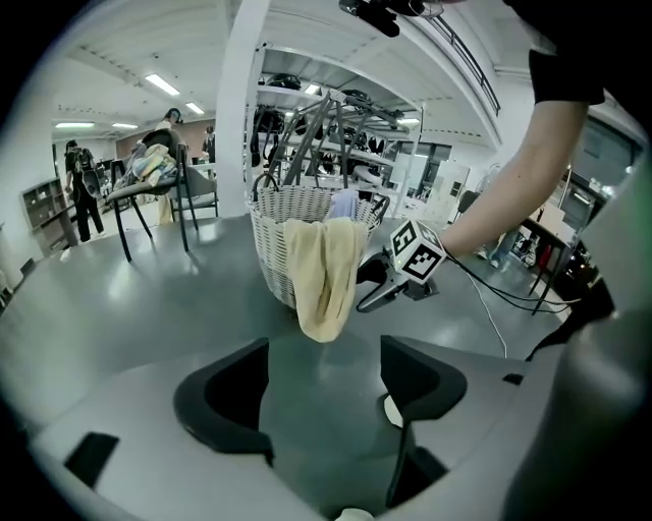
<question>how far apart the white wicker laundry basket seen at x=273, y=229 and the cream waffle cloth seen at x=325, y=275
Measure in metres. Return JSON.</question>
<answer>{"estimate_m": 0.131}</answer>
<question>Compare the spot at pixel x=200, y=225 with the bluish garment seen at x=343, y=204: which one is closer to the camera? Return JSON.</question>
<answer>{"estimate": "bluish garment seen at x=343, y=204"}</answer>
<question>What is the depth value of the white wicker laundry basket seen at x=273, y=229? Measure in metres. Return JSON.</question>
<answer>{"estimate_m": 0.280}</answer>
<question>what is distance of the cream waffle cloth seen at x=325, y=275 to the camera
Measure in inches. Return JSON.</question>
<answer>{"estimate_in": 10.6}</answer>
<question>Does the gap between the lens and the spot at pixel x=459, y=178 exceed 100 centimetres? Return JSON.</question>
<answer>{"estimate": true}</answer>
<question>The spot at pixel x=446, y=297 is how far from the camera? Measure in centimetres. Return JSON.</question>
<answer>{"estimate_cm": 79.6}</answer>
